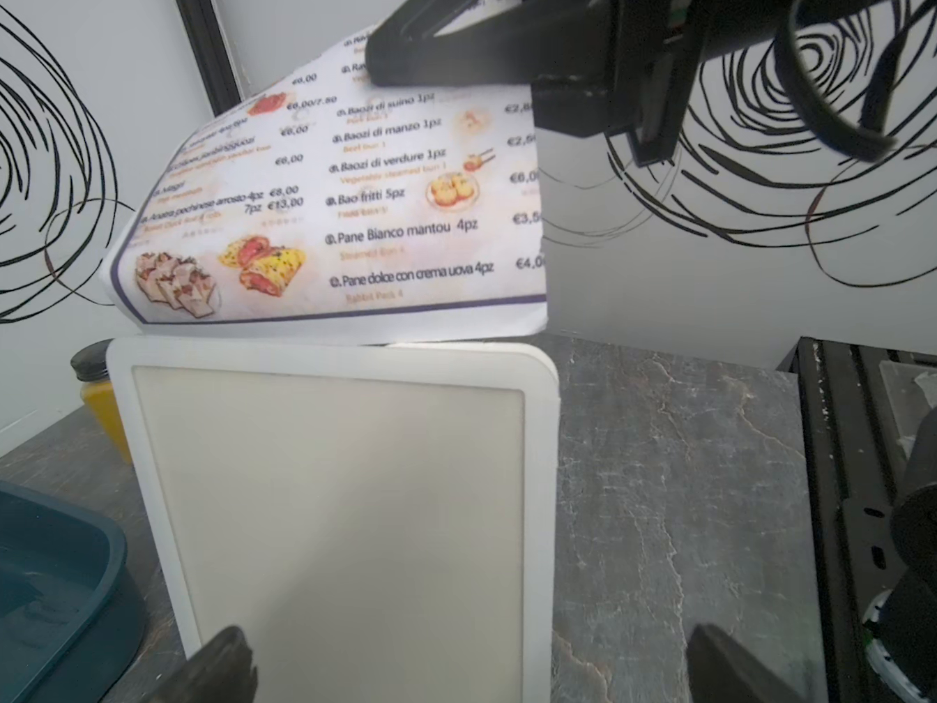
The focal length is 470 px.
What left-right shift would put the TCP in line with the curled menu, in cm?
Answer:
left: 4.0
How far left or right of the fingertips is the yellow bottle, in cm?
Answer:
left: 31.2
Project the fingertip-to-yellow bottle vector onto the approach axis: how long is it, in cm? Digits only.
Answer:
28.4
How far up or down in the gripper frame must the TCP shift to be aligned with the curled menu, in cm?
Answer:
up: 6.3
